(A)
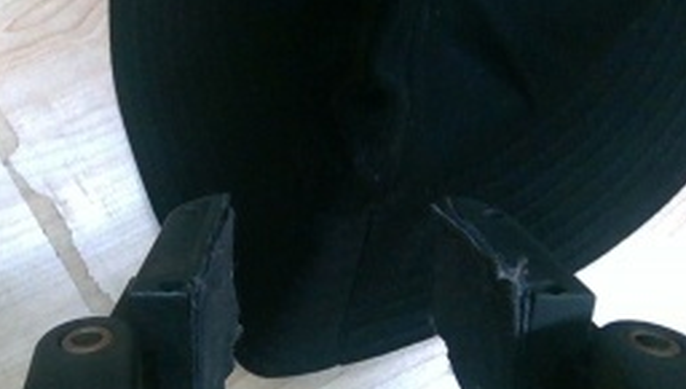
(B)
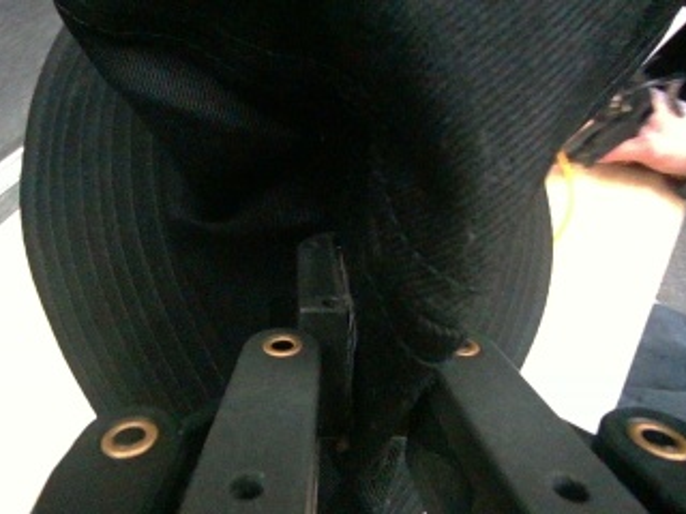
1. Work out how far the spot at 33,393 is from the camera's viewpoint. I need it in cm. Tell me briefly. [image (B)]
Close to 38.7 cm.
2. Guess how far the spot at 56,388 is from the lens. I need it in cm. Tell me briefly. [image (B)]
39.1 cm or so.
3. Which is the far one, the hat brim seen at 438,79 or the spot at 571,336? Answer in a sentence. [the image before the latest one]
The hat brim seen at 438,79 is further away.
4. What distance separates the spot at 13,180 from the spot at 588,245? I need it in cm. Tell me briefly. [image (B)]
Approximately 128.1 cm.
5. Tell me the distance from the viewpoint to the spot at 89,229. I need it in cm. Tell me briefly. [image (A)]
Roughly 20.5 cm.
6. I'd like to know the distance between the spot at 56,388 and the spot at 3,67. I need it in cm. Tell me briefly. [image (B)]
Best guess: 136.3 cm.
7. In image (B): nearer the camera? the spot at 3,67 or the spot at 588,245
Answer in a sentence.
The spot at 588,245 is closest.
